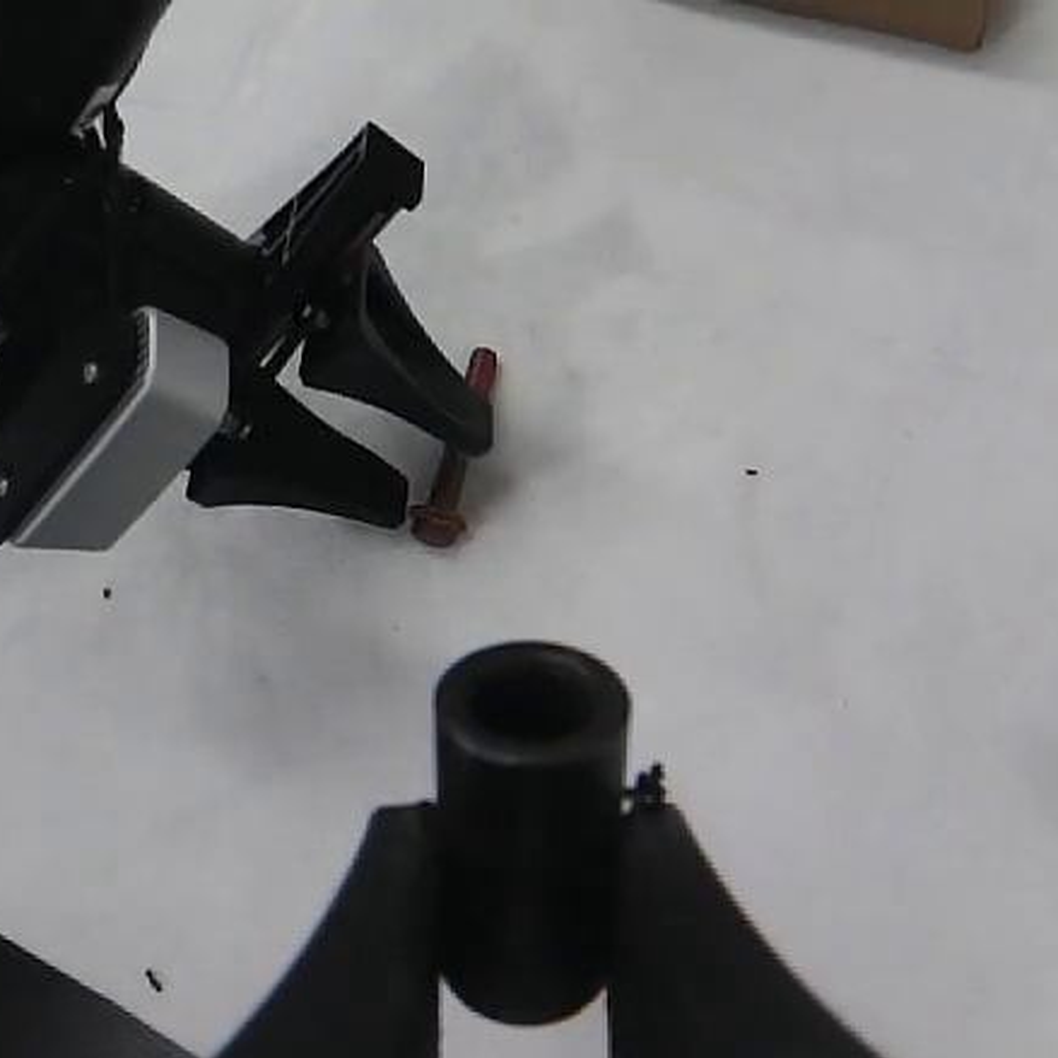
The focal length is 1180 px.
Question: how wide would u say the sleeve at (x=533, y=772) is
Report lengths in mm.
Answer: 16 mm

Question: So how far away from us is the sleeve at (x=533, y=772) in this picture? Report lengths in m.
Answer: 0.097 m

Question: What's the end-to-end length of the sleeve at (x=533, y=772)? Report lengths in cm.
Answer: 3.5 cm

